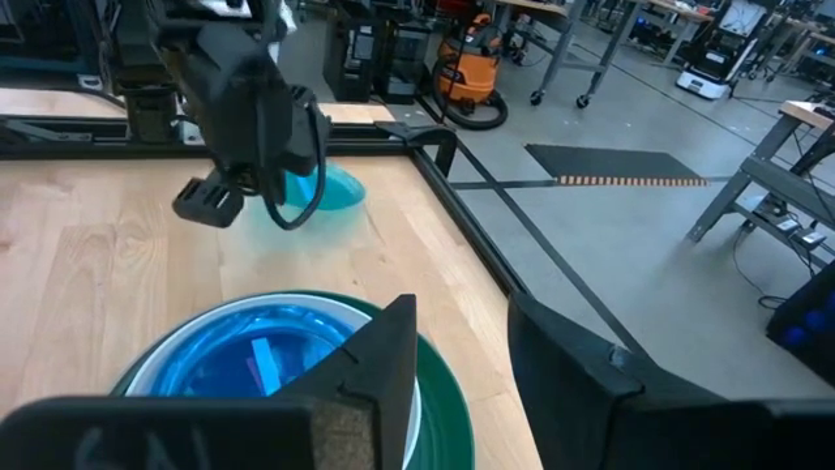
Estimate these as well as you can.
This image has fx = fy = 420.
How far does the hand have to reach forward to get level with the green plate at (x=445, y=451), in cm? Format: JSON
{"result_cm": 13.5}
